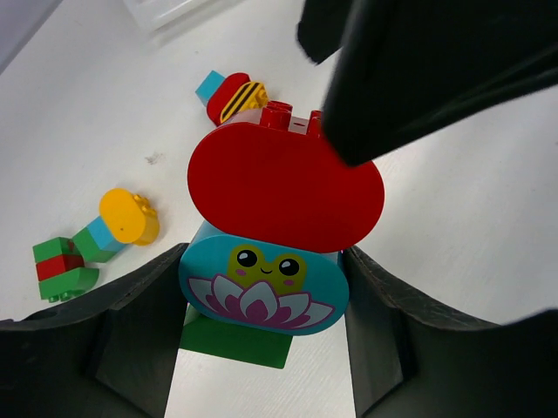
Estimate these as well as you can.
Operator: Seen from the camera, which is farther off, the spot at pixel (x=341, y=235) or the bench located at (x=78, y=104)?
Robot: bench located at (x=78, y=104)
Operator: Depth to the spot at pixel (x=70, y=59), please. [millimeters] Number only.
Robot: 431
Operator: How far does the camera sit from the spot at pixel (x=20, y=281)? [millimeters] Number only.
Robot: 380
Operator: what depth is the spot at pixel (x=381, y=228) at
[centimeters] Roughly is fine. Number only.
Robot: 34
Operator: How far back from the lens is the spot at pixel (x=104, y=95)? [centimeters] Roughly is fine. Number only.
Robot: 41
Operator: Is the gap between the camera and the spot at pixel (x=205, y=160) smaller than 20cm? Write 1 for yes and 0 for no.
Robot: 1
